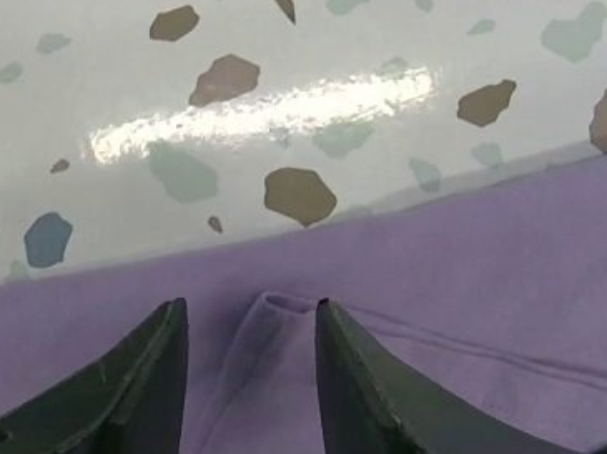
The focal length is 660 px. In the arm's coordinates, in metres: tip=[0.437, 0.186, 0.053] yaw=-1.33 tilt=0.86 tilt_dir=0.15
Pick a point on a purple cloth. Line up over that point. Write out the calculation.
Purple cloth: at (592, 298)
Spot straight below the gripper: (239, 304)
Offset right in the image ≈ 0.106 m
Offset up in the image ≈ 0.001 m
Image right, in the arm's axes = (cos(yaw), sin(yaw)) = (cos(-1.33), sin(-1.33)) = (0.238, -0.971)
Image up, in the arm's axes = (-sin(yaw), cos(yaw)) = (0.971, 0.238)
Move = offset right × image right + offset up × image up = 0.106 × (0.238, -0.971) + 0.001 × (0.971, 0.238) = (0.026, -0.103) m
Target = tip + move = (0.437, 0.186) + (0.026, -0.103) = (0.463, 0.083) m
Distance to move = √(0.026² + (-0.103)²) = 0.106 m
Lined up before the move (within 0.02 m)? 0.106 ≥ 0.02, so no
